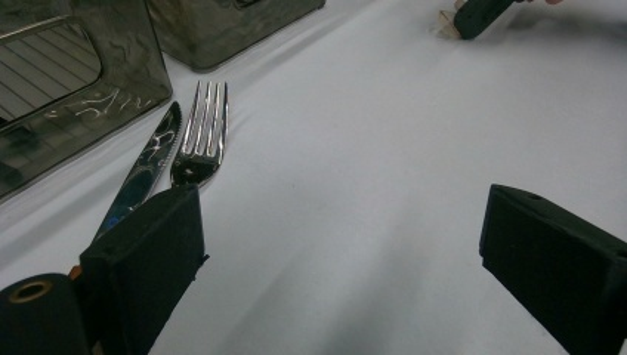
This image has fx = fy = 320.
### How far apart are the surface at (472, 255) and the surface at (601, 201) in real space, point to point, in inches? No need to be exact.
4

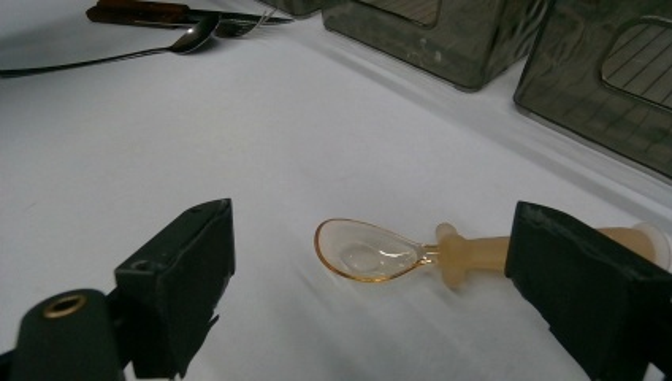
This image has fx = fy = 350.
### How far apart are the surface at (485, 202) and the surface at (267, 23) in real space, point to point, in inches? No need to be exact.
10

